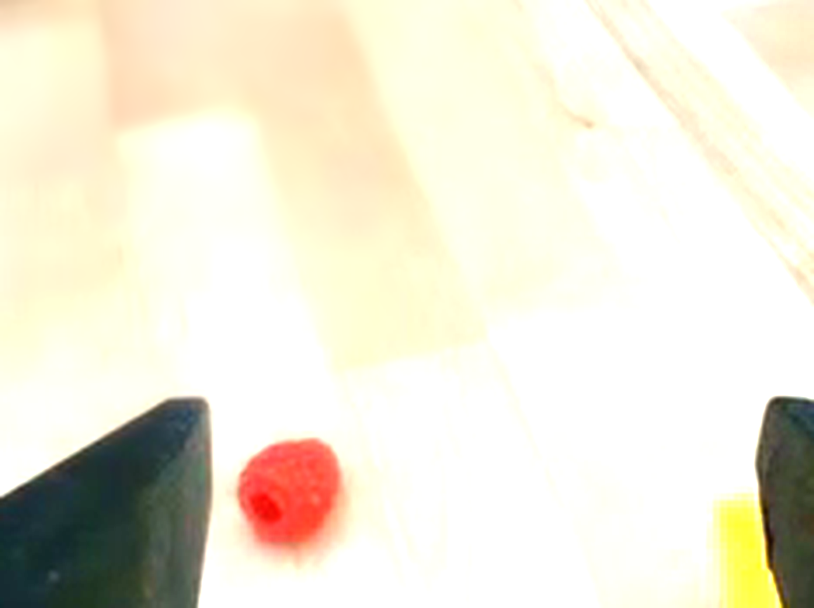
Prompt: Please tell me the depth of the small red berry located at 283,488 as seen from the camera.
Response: approximately 26.6 cm

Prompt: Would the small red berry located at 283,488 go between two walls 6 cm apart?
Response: yes

